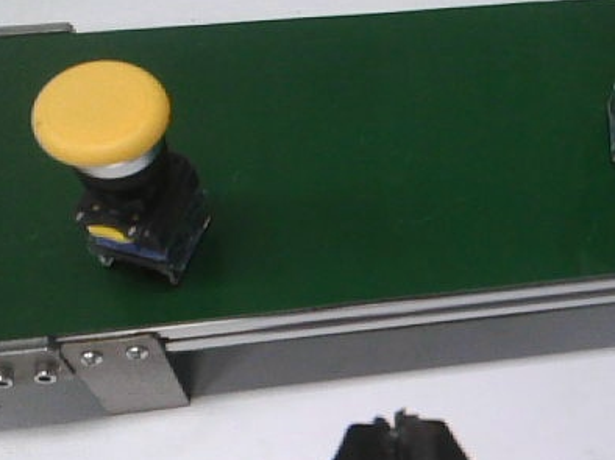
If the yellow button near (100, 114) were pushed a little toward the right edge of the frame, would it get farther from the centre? no
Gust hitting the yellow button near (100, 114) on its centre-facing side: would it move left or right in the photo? left
